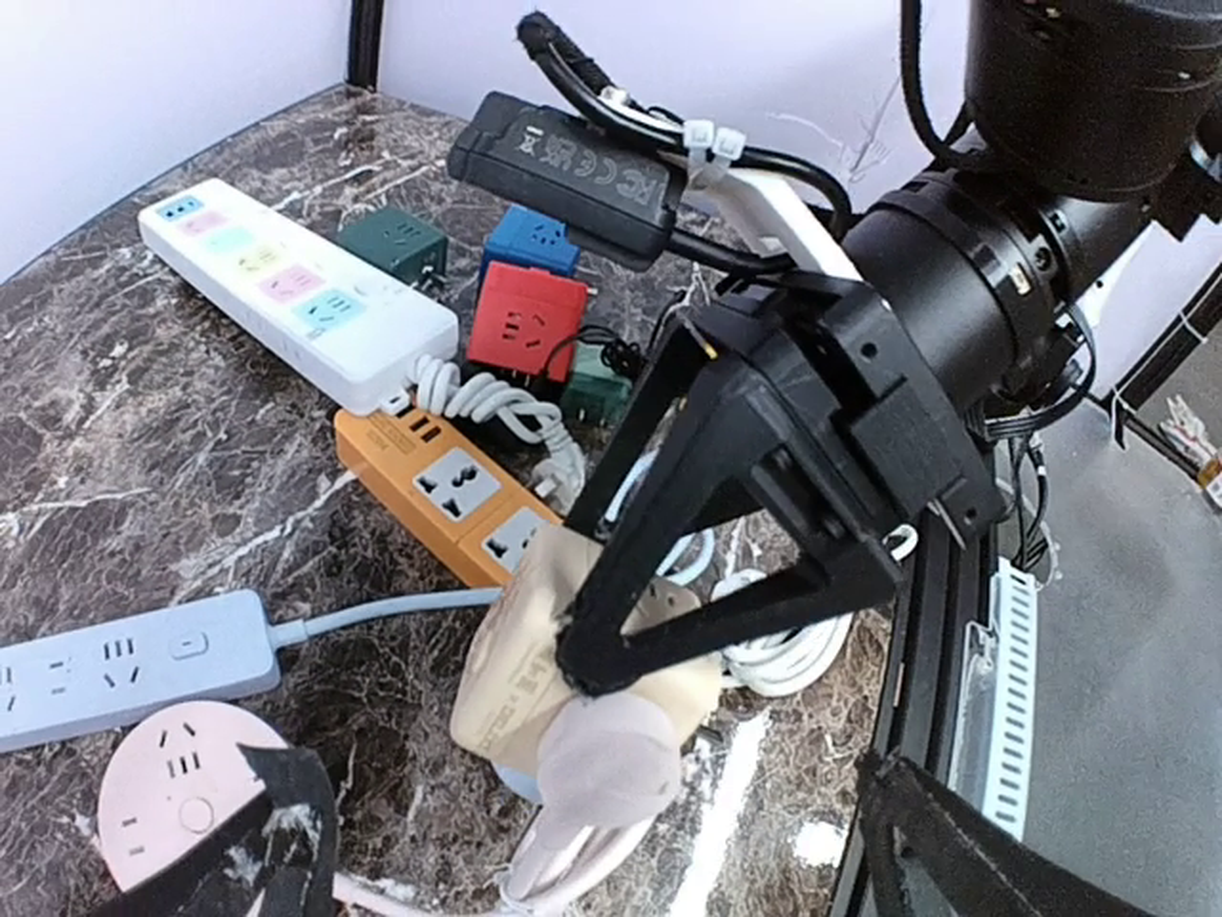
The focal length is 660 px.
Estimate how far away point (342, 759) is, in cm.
25.9
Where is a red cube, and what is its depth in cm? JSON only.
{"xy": [527, 314], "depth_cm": 36.5}
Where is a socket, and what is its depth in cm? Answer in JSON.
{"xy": [409, 459], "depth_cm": 32.9}
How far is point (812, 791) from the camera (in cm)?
29.7
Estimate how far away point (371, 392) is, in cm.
32.4
